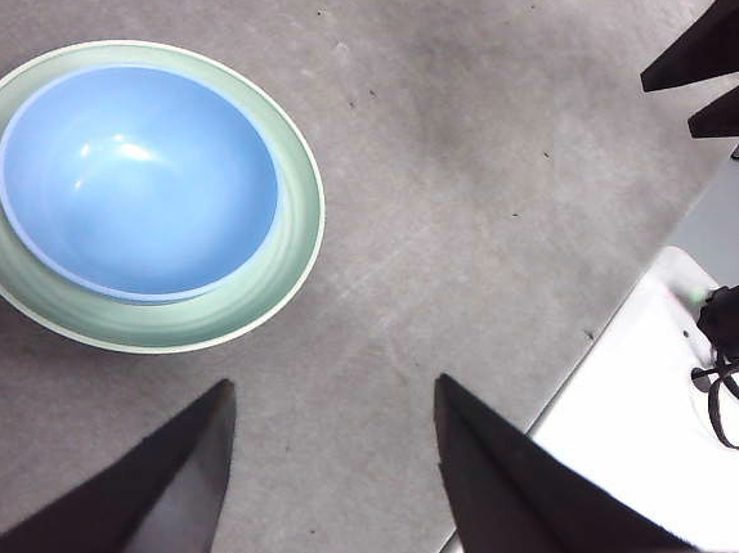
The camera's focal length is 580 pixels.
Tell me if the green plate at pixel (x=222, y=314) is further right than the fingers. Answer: No
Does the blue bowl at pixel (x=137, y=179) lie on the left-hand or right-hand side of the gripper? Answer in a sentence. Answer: From the hand's current position, the blue bowl at pixel (x=137, y=179) is to the left.
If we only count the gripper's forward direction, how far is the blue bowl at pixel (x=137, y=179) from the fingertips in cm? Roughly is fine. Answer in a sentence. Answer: Looking down the gripper's axis, the fingertips are behind the blue bowl at pixel (x=137, y=179) by 23 centimeters.
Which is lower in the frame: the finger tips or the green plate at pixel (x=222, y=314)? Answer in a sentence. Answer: In the frame, the finger tips appear lower than the green plate at pixel (x=222, y=314).
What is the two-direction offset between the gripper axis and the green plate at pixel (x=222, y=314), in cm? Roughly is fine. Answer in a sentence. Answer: To center the green plate at pixel (x=222, y=314) on the tool axis, the gripper moves 6 centimeters left and 7 centimeters down.
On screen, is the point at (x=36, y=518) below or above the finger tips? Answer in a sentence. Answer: The point at (x=36, y=518) appears below the finger tips in the image.
